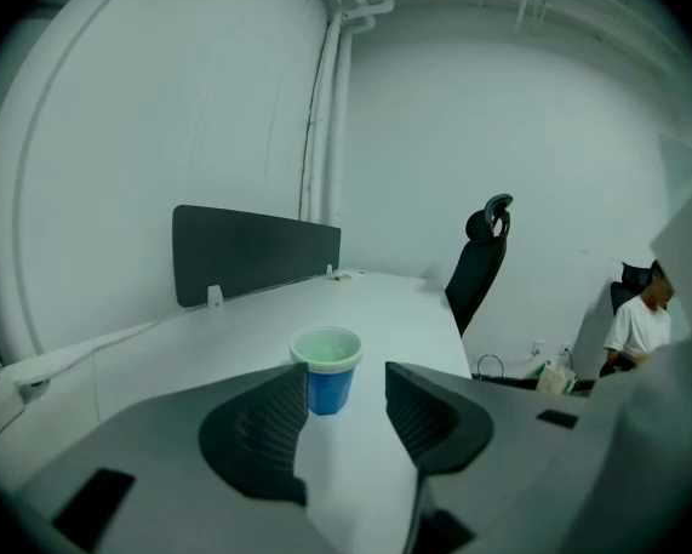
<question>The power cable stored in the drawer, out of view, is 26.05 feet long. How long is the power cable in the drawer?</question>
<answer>26.05 feet</answer>
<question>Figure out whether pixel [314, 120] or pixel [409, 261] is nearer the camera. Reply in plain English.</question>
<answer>It looks like pixel [314, 120] is nearer.</answer>
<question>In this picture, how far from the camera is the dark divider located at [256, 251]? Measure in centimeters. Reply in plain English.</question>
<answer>I'd say 53.5 cm.</answer>
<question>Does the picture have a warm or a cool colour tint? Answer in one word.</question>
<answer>Cool</answer>
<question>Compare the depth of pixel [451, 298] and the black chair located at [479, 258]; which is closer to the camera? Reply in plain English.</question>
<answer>I'd say the black chair located at [479, 258].</answer>
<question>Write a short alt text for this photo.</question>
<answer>A wide-angle view of gripper fingers on either side of a cup on a white office desk.</answer>
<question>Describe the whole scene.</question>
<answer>A gripper with two dark, ridged fingers reaches over a white desk towards a blue and pale green cup. A dark divider stands along one edge of the desk, with a black high-backed chair on the other side. In the background, a person in a white T-shirt sits near a white wall.</answer>
